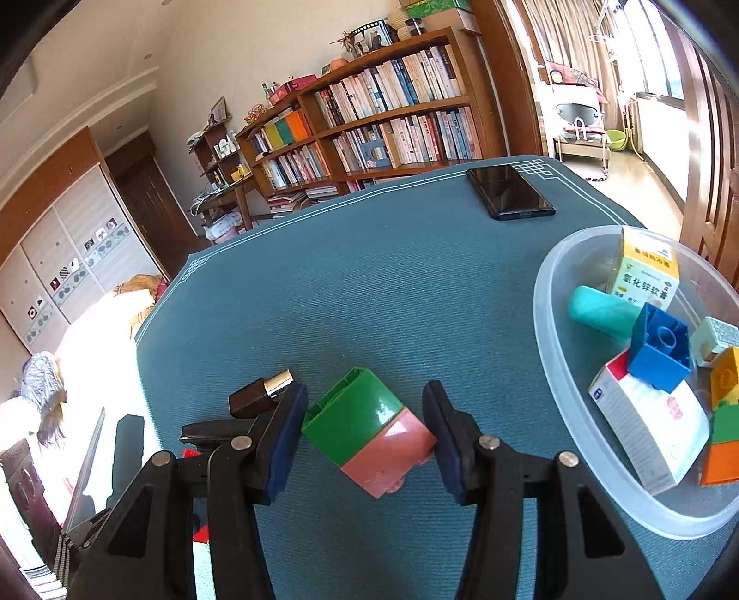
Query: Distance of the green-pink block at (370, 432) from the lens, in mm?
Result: 88
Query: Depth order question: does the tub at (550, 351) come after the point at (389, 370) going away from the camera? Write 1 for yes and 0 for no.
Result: 0
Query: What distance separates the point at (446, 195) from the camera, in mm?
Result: 343
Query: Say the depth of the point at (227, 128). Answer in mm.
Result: 1812
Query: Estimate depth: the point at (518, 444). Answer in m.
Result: 0.122
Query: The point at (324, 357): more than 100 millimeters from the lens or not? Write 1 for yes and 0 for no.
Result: 1
